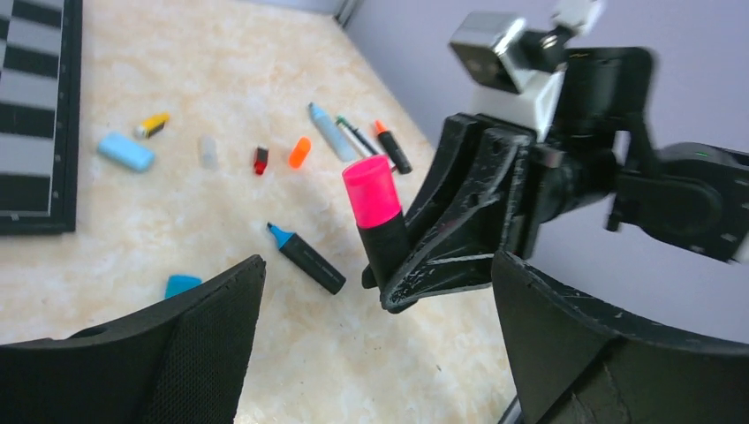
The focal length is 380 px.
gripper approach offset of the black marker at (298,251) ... 13.6 centimetres
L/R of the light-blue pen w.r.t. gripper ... Left
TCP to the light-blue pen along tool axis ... 34.5 centimetres
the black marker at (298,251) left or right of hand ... Left
